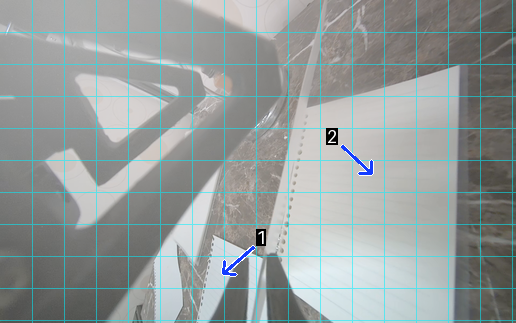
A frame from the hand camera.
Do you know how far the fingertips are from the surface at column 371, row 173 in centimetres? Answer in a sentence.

The distance separating the surface at column 371, row 173 from the fingertips is 14 cm.

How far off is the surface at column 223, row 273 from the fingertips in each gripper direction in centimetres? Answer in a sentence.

Relative to the gripper's fingertips, the surface at column 223, row 273 is positioned 6 cm left, 20 cm down and 13 cm forward.

